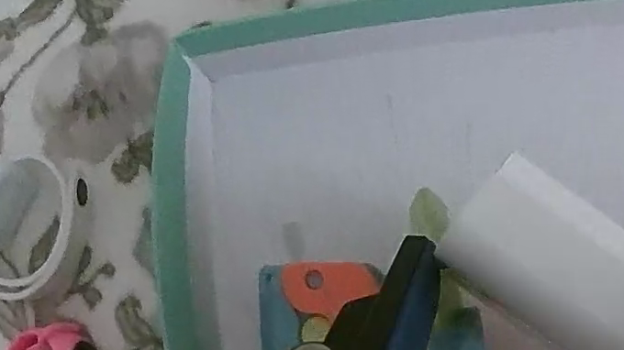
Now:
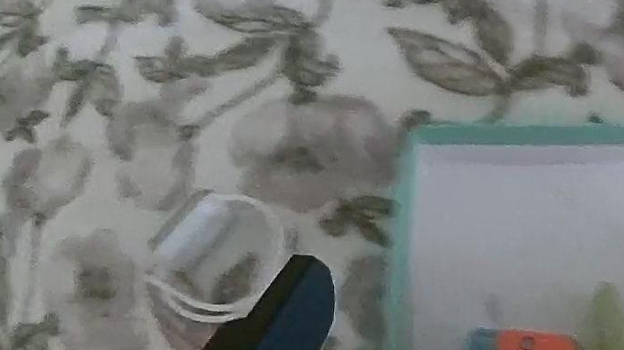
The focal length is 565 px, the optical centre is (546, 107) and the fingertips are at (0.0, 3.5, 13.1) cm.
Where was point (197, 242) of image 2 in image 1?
out of view
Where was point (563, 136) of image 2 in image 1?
[342, 16]
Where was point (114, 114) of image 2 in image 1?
out of view
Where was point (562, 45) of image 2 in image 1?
out of view
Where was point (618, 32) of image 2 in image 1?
out of view
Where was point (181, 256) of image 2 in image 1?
out of view
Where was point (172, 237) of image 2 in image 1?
out of view
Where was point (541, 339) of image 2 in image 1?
[329, 271]
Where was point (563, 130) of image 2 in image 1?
[340, 9]
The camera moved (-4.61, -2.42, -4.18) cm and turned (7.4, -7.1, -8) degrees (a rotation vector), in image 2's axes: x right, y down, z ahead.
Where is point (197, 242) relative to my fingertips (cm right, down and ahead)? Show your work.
Same point in image 1: out of view, so can't triangulate
Depth ≈ 18.5 cm
Right of the camera ≈ -13.6 cm
Down from the camera ≈ 5.2 cm
From the fingertips = (right, down, depth) - fingertips = (-13.6, 5.2, 18.5) - (0.0, 3.5, 13.1) = (-13.6, 1.7, 5.4) cm
Between the fingers? no
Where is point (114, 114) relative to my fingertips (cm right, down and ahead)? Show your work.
Same point in image 1: out of view, so can't triangulate
Depth ≈ 22.4 cm
Right of the camera ≈ -21.8 cm
Down from the camera ≈ 0.3 cm
From the fingertips = (right, down, depth) - fingertips = (-21.8, 0.3, 22.4) - (0.0, 3.5, 13.1) = (-21.8, -3.2, 9.3) cm
Between the fingers? no
